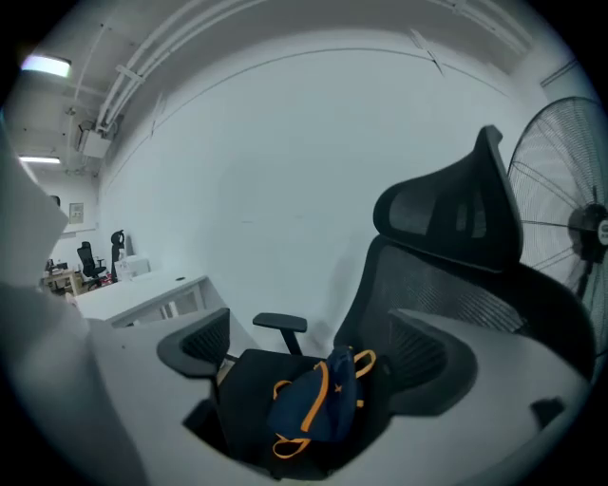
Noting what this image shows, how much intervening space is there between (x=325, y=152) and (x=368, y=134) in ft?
0.697

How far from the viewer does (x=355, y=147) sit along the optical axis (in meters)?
0.534

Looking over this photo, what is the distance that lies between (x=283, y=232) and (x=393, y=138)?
66.3 cm

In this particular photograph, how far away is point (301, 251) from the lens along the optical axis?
0.640 meters

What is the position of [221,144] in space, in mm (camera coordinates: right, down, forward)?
(-464, -544, 664)

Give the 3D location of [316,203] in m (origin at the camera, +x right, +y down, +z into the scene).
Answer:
(0.059, -0.155, 0.601)

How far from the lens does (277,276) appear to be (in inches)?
26.70

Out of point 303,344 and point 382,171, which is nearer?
point 382,171

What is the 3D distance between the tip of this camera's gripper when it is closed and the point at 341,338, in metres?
0.479

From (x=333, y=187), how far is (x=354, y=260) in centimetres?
32.7

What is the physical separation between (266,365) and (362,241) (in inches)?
27.20

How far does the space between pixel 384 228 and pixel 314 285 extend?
419mm

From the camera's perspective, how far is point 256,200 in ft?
2.157

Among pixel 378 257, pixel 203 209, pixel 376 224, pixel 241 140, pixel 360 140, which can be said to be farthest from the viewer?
pixel 203 209

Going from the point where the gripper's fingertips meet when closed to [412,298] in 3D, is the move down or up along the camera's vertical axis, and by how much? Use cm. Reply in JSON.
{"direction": "down", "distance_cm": 6.4}

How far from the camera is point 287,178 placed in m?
0.614

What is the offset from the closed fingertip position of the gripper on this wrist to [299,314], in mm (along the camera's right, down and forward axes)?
(-10, 330, 572)

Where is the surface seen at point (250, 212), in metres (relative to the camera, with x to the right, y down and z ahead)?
(-0.258, -0.135, 0.671)

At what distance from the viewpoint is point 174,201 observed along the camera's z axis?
788 mm

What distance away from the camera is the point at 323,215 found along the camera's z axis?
602mm

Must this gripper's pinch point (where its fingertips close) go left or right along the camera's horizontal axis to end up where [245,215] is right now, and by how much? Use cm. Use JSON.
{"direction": "left", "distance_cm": 27.9}

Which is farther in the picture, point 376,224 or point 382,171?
point 382,171

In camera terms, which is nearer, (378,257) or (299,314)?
(378,257)

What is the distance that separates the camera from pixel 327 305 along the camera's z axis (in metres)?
0.645

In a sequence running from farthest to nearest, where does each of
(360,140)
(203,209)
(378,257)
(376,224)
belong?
1. (203,209)
2. (360,140)
3. (378,257)
4. (376,224)

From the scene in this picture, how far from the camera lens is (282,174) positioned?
0.616 m

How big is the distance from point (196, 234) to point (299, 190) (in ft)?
2.273
